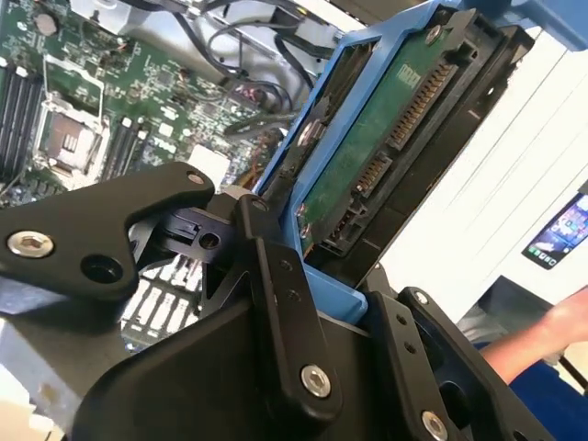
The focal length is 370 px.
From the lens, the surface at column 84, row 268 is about 67 mm away.
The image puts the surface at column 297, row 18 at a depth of 310 mm.
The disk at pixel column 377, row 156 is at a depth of 110 mm.
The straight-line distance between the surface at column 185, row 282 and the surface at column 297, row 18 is 375 mm.
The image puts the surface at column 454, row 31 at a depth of 99 mm.
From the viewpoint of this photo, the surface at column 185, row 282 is 525 mm away.
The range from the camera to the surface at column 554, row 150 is 474 mm.
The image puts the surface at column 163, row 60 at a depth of 407 mm.
